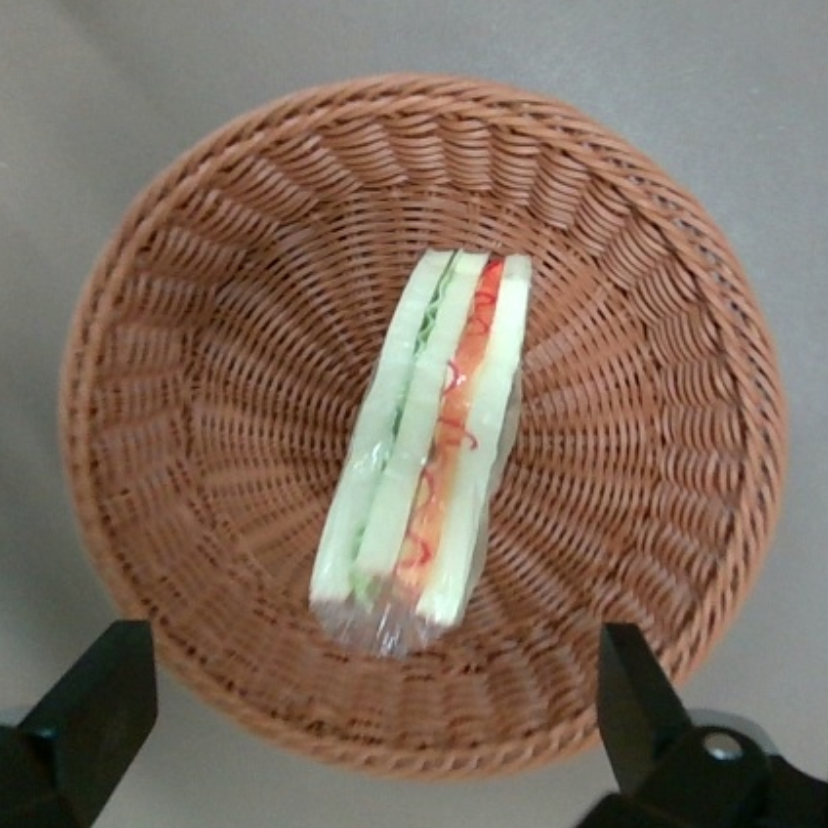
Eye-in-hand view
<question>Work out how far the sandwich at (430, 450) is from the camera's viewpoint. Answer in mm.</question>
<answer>257 mm.</answer>
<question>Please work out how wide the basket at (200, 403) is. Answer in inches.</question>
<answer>11.3 in.</answer>
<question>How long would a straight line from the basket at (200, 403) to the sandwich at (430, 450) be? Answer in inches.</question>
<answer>5.7 in.</answer>
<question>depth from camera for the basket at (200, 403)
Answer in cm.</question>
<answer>35.1 cm.</answer>
